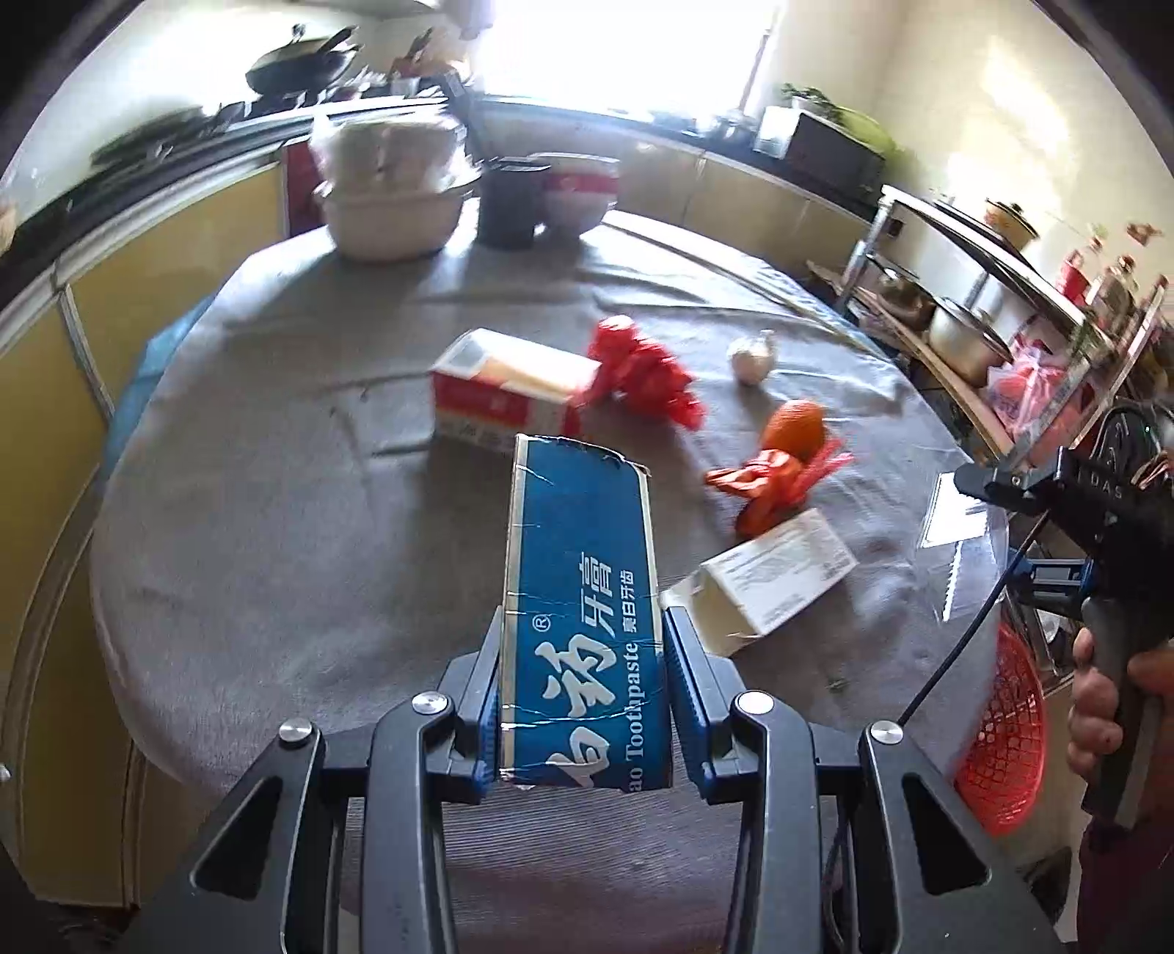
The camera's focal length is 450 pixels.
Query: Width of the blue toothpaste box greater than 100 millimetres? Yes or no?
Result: no
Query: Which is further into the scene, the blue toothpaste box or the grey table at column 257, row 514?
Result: grey table
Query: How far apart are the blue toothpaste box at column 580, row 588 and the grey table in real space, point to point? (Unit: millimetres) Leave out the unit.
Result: 190
